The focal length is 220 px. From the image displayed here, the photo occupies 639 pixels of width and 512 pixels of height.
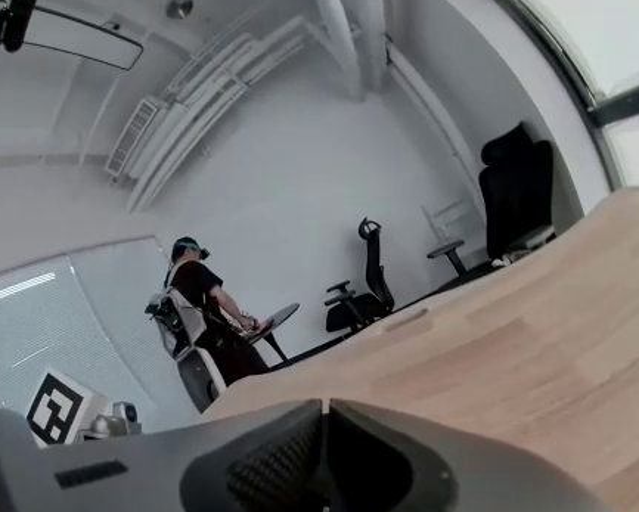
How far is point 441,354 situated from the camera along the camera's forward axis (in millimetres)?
283

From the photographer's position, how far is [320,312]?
2.294m

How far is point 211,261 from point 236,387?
2.177 metres

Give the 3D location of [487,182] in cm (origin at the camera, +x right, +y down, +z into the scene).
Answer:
(99.9, -47.6, 115.3)

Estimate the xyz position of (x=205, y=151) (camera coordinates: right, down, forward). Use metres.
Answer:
(-1.322, -1.264, 2.426)

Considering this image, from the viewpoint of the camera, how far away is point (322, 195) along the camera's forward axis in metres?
2.160

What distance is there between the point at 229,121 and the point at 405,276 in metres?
2.516

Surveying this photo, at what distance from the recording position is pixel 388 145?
6.349 feet

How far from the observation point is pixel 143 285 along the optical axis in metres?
2.082

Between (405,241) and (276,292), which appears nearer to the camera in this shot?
(405,241)

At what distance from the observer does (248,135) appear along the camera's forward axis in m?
2.274

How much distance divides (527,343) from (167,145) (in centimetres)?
280.2

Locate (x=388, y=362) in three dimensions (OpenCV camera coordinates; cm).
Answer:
(12.1, 18.1, 34.7)

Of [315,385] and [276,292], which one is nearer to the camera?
[315,385]

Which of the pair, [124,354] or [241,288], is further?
[241,288]

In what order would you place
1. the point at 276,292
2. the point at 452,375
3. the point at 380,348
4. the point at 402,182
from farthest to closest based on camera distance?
the point at 276,292, the point at 402,182, the point at 380,348, the point at 452,375

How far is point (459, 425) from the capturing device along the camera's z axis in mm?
161

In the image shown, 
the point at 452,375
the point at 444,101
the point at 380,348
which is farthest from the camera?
the point at 444,101

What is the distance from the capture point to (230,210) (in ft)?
7.939

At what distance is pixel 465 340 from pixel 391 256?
1842mm

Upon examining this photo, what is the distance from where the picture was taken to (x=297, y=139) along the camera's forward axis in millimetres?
2153

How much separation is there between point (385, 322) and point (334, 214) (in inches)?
68.13

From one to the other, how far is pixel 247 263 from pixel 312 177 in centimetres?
114.7
